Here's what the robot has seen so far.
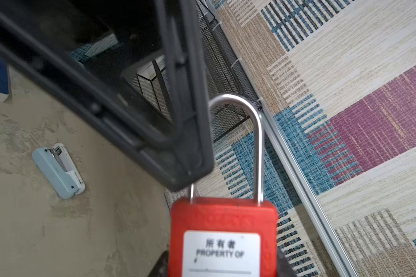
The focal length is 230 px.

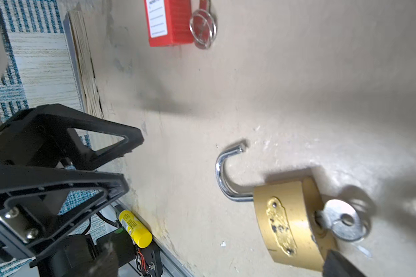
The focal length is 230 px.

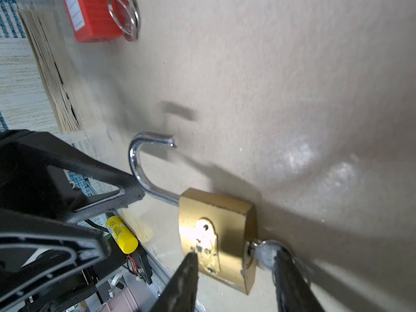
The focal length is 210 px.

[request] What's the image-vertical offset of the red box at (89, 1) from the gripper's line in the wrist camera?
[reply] I'd say 105 mm up.
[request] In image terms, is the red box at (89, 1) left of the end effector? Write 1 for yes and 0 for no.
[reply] 1
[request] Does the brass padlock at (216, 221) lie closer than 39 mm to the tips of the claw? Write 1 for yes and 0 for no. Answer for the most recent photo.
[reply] 1
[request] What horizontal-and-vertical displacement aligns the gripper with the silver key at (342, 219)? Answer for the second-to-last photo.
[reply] That's 63 mm right and 1 mm up.
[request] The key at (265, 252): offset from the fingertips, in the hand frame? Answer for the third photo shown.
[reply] Travel 15 mm right, 3 mm up and 5 mm forward.
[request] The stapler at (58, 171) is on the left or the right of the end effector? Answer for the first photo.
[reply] Looks like left.
